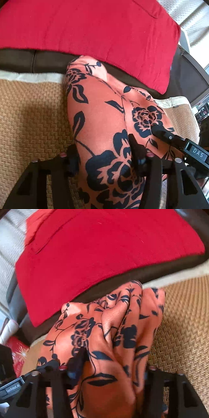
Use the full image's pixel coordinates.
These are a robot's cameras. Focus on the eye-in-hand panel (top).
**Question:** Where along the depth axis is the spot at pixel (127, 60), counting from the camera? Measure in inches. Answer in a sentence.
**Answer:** The estimated depth of the spot at pixel (127, 60) from the camera is 12.2 in.

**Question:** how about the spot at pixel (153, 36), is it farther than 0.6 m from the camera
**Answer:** No

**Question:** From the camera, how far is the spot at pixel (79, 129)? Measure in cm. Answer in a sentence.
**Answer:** The distance between the lens and the spot at pixel (79, 129) is 9.0 cm.

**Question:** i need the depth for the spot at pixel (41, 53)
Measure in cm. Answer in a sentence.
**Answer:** From the lens, the spot at pixel (41, 53) is about 20.3 cm away.

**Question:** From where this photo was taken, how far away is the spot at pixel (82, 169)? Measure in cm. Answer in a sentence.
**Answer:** The spot at pixel (82, 169) has a depth from the camera of 6.8 cm.

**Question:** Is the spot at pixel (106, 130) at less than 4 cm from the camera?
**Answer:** No

